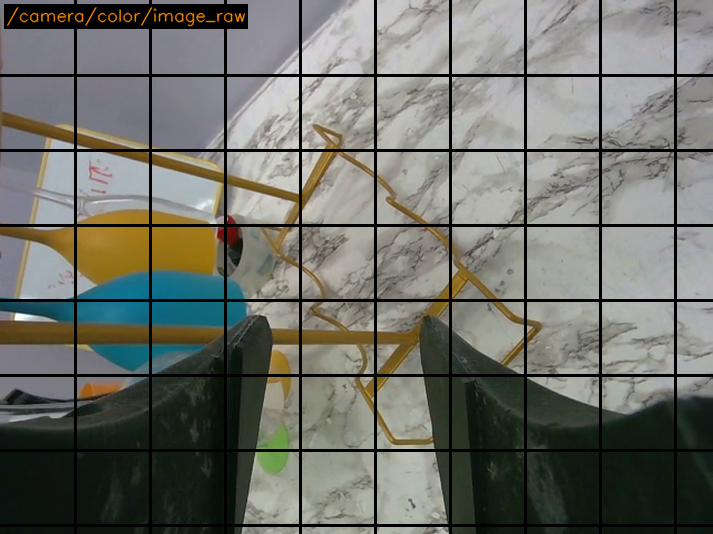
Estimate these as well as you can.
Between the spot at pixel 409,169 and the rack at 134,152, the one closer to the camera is the rack at 134,152.
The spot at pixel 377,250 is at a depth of 48.0 cm.
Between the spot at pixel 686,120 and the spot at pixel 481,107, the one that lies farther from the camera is the spot at pixel 481,107.
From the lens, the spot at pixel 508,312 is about 32.2 cm away.
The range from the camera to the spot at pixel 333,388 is 49.6 cm.
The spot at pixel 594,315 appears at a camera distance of 31.7 cm.
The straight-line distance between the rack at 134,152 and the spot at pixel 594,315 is 39.8 cm.
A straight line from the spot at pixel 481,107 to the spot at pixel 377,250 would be 17.8 cm long.
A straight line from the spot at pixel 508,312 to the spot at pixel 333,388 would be 24.6 cm long.
